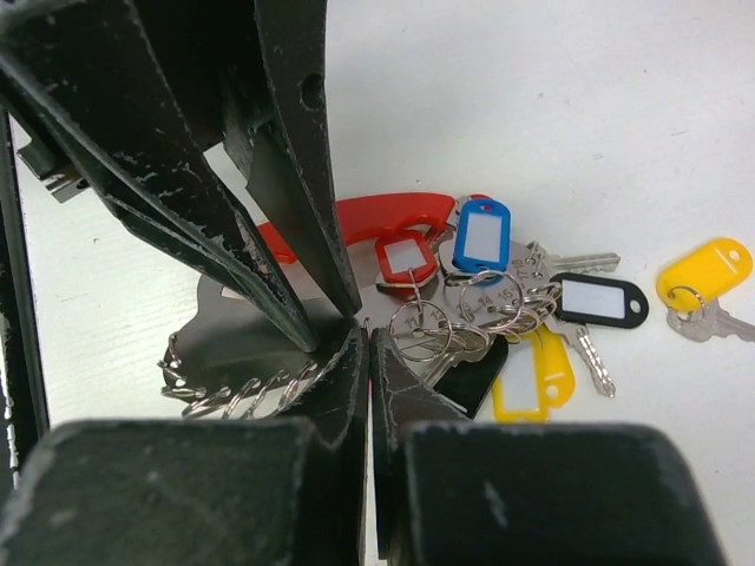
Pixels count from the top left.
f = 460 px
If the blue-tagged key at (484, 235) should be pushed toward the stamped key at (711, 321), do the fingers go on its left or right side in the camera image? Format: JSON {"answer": "left"}
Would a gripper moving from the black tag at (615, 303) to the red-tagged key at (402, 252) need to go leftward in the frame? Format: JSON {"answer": "yes"}
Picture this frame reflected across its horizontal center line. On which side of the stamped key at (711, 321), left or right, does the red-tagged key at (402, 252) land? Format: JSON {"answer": "left"}
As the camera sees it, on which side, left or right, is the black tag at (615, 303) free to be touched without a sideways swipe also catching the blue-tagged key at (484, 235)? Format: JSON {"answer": "right"}
